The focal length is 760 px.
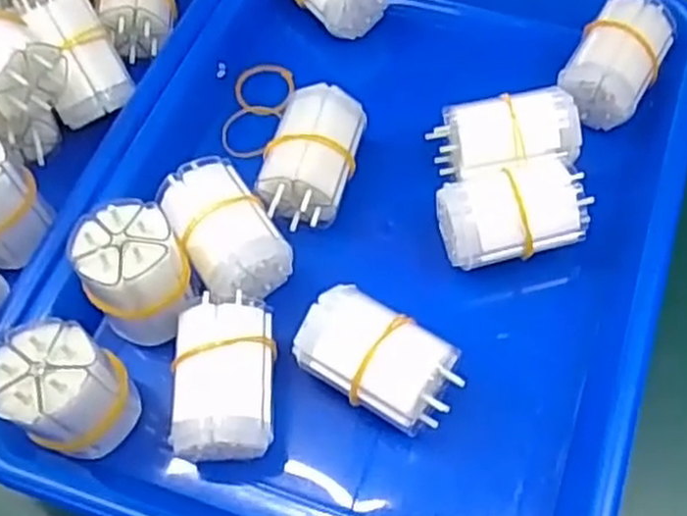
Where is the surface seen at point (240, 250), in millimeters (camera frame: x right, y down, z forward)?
(-43, -3, 321)

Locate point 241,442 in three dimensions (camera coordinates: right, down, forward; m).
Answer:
(-0.038, 0.070, 0.291)

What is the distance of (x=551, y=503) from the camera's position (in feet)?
0.97

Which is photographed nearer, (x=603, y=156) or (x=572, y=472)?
(x=572, y=472)

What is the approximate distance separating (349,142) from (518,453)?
0.16 metres

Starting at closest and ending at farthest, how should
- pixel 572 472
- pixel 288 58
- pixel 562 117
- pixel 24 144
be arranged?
pixel 572 472, pixel 562 117, pixel 24 144, pixel 288 58

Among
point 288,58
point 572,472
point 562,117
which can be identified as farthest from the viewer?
point 288,58

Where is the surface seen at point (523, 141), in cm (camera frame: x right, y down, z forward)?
(8.2, -5.3, 34.2)

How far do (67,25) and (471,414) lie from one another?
25.9 centimetres

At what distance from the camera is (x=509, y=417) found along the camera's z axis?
1.045ft

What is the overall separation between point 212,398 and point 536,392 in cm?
13.4

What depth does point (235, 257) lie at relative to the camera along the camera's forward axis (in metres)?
0.32

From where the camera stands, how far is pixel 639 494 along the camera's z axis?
302 mm

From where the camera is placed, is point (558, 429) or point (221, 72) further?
point (221, 72)

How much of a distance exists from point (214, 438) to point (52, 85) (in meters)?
0.18

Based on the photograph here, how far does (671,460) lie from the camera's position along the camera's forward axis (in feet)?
1.01

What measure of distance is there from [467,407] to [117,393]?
0.14 m

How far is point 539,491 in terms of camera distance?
0.987 feet

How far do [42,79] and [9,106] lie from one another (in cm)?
1.9

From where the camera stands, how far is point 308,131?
34.7cm

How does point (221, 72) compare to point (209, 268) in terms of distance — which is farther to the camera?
point (221, 72)

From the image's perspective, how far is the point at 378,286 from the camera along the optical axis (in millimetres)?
356

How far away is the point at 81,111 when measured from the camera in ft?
1.24
